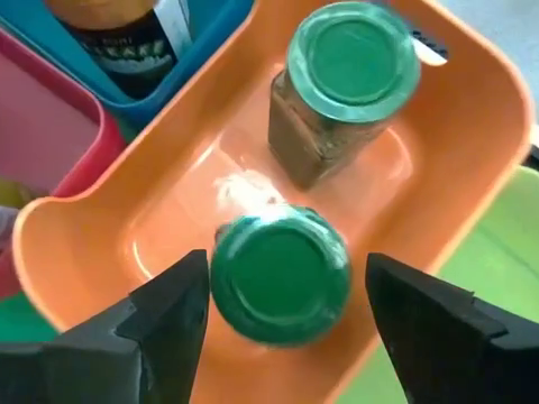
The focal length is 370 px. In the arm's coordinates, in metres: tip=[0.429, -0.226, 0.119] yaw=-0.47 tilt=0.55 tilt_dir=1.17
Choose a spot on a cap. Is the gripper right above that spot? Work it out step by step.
Cap: pixel (280, 258)
Going straight down, the gripper lands at: (291, 267)
Gap right in the image ≈ -0.004 m
Gap up in the image ≈ 0.003 m
Image right, in the arm's axes = (cos(yaw), sin(yaw)) = (cos(-0.47), sin(-0.47)) = (0.892, -0.453)
Image up, in the arm's axes = (-sin(yaw), cos(yaw)) = (0.453, 0.892)
Move = gap right × image right + gap up × image up = -0.004 × (0.892, -0.453) + 0.003 × (0.453, 0.892) = (-0.002, 0.004) m
Goal = tip + move = (0.429, -0.226) + (-0.002, 0.004) = (0.427, -0.222) m
Distance to move = √((-0.002)² + 0.004²) = 0.004 m
Lined up (within 0.02 m)? 0.004 < 0.02, so yes
